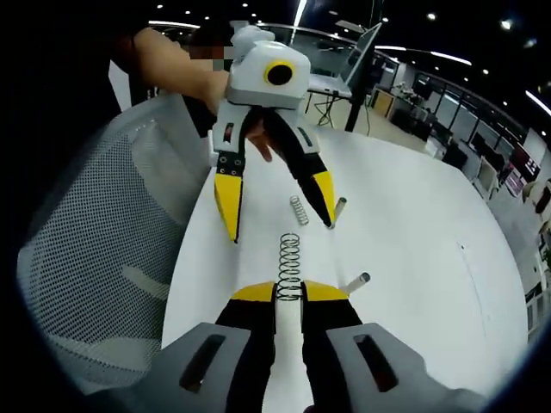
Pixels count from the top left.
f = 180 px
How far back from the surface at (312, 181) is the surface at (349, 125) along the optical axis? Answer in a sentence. Relative to the camera, the surface at (349, 125) is deeper than the surface at (312, 181) by 51.0 cm.
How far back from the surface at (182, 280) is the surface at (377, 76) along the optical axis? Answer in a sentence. Relative to the camera, the surface at (377, 76) is deeper than the surface at (182, 280) by 383.6 cm.
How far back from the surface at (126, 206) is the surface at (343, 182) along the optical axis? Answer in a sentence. Relative to the camera, the surface at (343, 182) is deeper than the surface at (126, 206) by 20.2 cm.
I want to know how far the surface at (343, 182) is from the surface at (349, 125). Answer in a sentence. The estimated distance from the surface at (349, 125) to the surface at (343, 182) is 43.7 cm.
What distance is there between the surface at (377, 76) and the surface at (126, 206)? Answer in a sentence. distance from the surface at (377, 76) to the surface at (126, 206) is roughly 629.9 cm
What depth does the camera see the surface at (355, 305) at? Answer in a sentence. The estimated depth of the surface at (355, 305) from the camera is 19.0 cm.
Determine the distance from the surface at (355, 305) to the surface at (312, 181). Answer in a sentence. The distance of the surface at (355, 305) from the surface at (312, 181) is about 16.4 cm.
